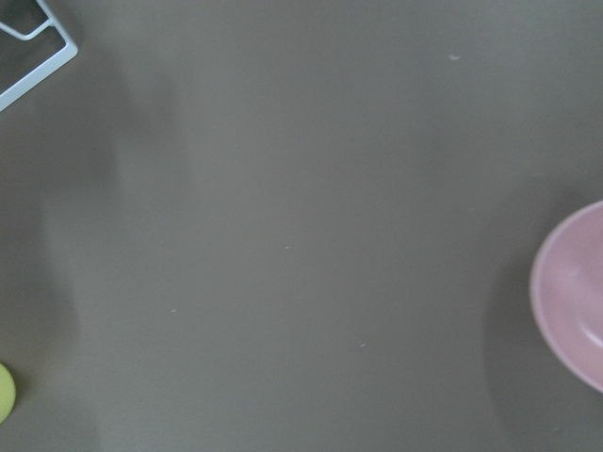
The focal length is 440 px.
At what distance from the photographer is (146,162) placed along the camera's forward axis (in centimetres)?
33.1

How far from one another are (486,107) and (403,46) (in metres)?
0.077

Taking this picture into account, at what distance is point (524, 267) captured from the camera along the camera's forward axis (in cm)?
32.4

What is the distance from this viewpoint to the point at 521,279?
32.3 cm

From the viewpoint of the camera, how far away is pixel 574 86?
0.326 meters

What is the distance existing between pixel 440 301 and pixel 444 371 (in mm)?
51

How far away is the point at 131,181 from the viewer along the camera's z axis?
332mm

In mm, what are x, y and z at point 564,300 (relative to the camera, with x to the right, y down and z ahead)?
(185, 51, 308)

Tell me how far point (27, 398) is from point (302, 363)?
214mm

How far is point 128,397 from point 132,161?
0.179 metres

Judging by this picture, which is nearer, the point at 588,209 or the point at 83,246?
the point at 588,209

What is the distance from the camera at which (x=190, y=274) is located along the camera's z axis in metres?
0.328

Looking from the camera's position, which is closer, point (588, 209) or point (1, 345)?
point (588, 209)

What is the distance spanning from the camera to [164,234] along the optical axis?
32.9cm

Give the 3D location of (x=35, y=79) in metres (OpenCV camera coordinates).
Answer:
(-0.208, -0.117, 0.341)

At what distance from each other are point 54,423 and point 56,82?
0.263m

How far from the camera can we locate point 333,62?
1.073 feet

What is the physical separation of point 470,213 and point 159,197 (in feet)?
0.764

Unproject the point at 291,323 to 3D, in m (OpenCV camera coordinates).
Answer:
(-0.008, 0.071, 0.326)

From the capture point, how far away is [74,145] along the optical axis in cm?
33.6
